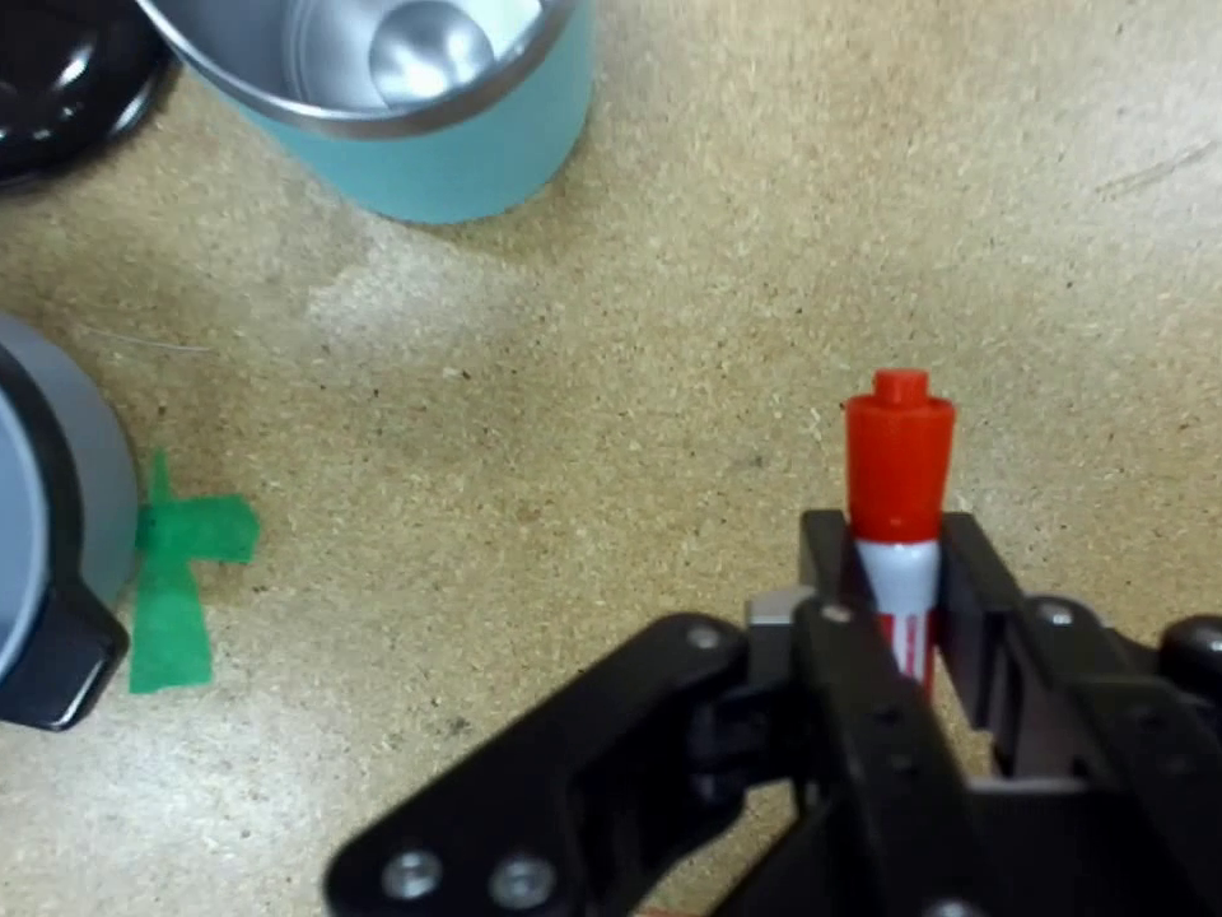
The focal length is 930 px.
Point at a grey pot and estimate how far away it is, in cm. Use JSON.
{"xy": [103, 438], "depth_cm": 24.6}
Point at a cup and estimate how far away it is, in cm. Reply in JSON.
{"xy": [461, 167], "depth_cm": 21.3}
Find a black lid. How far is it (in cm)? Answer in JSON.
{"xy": [28, 89], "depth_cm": 24.3}
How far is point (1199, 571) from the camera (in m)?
0.327
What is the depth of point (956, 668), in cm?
15.6
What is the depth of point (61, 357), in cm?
24.9
